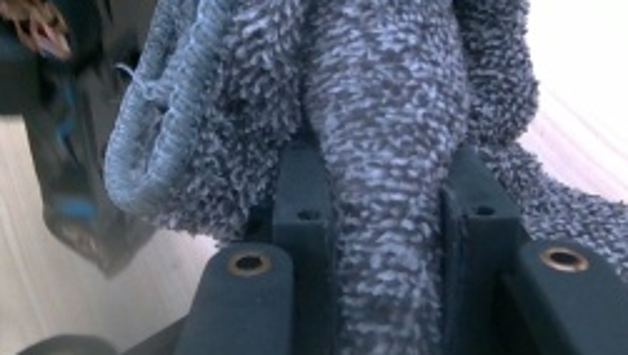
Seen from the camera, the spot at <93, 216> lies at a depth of 16.3cm.
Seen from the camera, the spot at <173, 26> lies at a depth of 9.0cm.
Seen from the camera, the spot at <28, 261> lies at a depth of 27.4cm.
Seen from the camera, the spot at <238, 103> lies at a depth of 9.0cm.
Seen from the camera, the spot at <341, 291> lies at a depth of 8.0cm.
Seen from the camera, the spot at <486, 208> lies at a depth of 7.6cm.
